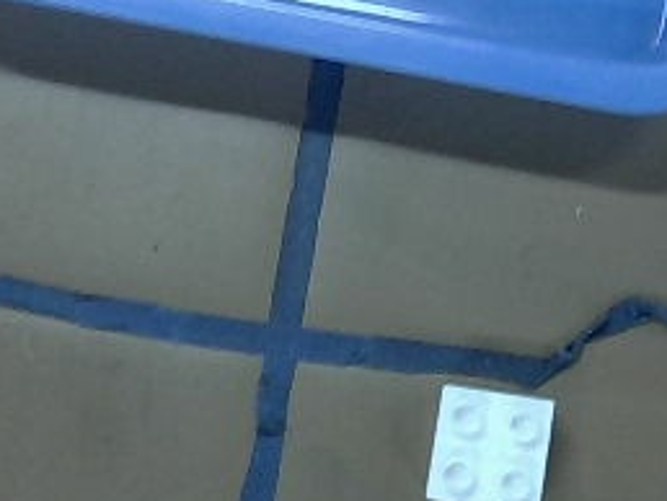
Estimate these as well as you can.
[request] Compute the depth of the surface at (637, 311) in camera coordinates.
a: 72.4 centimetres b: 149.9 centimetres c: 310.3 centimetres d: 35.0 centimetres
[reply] d
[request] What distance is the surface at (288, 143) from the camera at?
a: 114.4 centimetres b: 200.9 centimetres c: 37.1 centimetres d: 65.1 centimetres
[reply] c
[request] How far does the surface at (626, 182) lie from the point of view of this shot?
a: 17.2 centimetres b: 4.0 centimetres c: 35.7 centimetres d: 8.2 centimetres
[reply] c
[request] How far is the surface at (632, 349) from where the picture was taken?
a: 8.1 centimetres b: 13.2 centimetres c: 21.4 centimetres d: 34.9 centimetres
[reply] d
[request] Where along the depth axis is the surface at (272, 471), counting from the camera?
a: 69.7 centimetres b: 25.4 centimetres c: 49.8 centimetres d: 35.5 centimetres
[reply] d
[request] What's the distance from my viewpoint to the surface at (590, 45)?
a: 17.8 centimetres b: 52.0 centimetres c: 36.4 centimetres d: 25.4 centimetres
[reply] c
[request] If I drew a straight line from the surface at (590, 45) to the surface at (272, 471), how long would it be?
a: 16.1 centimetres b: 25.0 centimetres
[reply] a
